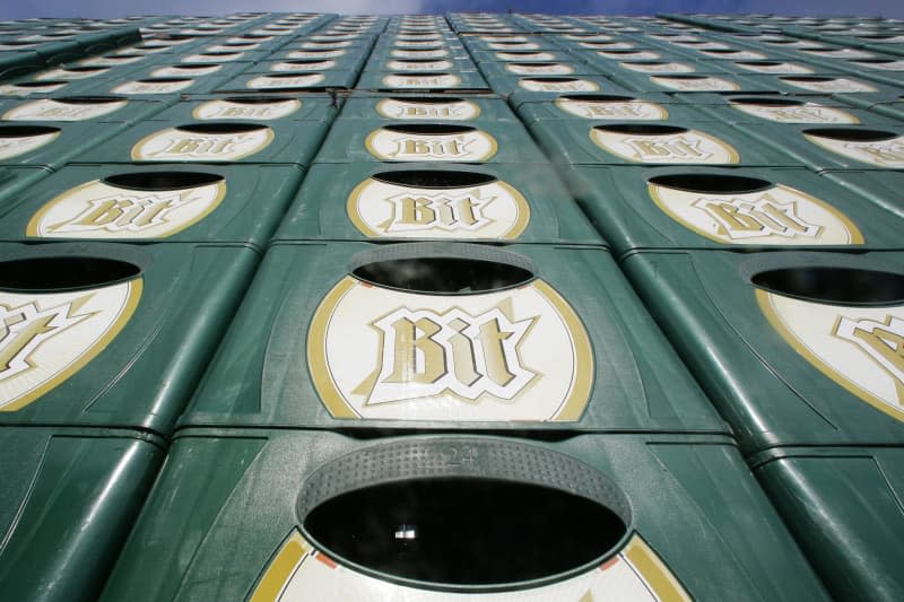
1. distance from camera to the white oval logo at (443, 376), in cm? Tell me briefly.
Close to 36.3 centimeters.
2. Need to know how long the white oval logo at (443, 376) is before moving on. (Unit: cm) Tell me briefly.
I'd put the white oval logo at (443, 376) at 18.8 centimeters.
